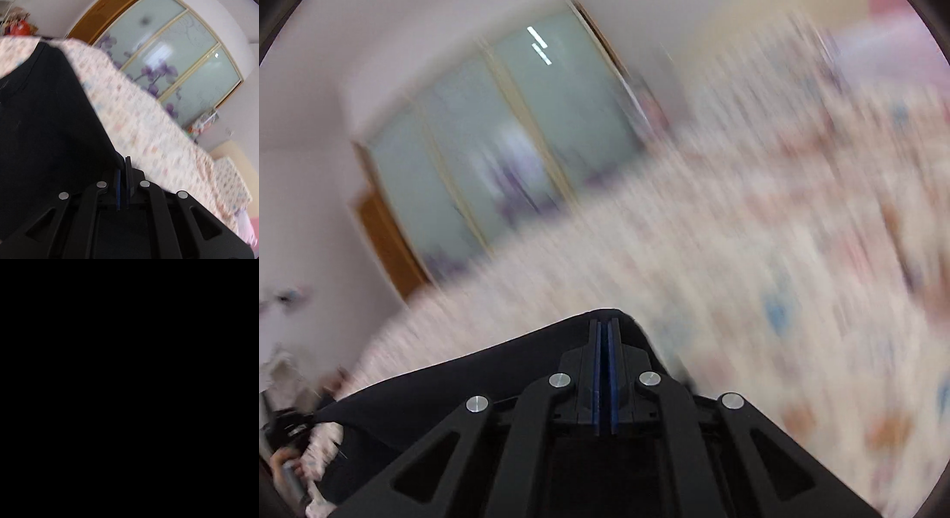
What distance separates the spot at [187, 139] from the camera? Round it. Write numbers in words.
four feet
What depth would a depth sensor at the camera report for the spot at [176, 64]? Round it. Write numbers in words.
six feet
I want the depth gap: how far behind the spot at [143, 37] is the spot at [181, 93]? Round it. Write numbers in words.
one foot
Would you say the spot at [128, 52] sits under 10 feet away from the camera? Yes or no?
yes
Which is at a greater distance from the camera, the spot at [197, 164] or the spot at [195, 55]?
the spot at [195, 55]
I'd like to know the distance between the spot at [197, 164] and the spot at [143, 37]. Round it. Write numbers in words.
seven feet
